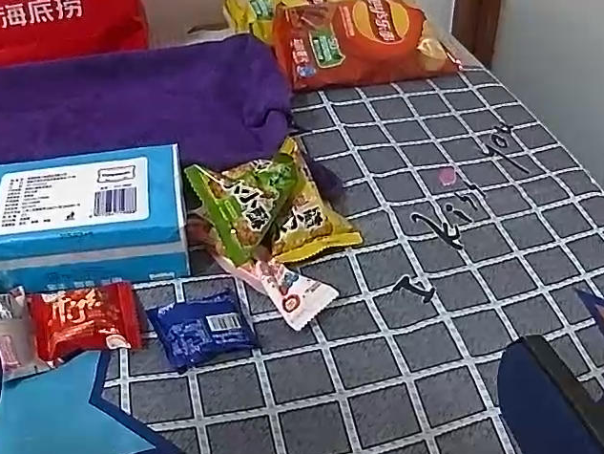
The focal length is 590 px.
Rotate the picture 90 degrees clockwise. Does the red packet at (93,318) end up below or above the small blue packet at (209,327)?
above
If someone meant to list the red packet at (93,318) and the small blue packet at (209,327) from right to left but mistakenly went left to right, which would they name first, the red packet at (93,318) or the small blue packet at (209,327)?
the red packet
